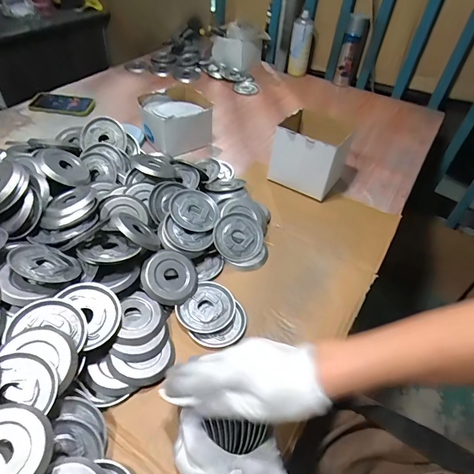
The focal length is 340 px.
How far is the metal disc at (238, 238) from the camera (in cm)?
58.5
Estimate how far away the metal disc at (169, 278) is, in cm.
51.1
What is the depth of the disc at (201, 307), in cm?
50.1
